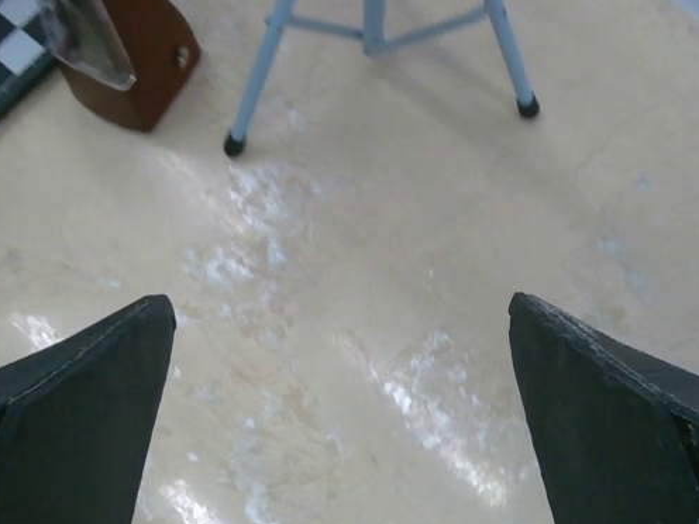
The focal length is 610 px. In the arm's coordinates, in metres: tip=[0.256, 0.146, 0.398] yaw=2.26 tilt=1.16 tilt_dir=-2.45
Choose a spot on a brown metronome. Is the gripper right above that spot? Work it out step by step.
Brown metronome: at (123, 42)
Spot straight below the gripper: (343, 422)
Error right in the image: about -0.175 m
Error up in the image: about 0.284 m
Image right, in the arm's axes = (cos(yaw), sin(yaw)) = (cos(2.26), sin(2.26)) = (-0.636, 0.772)
Image up, in the arm's axes = (-sin(yaw), cos(yaw)) = (-0.772, -0.636)
Move = error right * image right + error up * image up = -0.175 * (-0.636, 0.772) + 0.284 * (-0.772, -0.636) = (-0.108, -0.316) m
New position = tip + move = (0.256, 0.146) + (-0.108, -0.316) = (0.148, -0.170) m
Length of the move = sqrt((-0.108)^2 + (-0.316)^2) = 0.334 m
Lined up (within 0.02 m)? 0.334 >= 0.02, so no
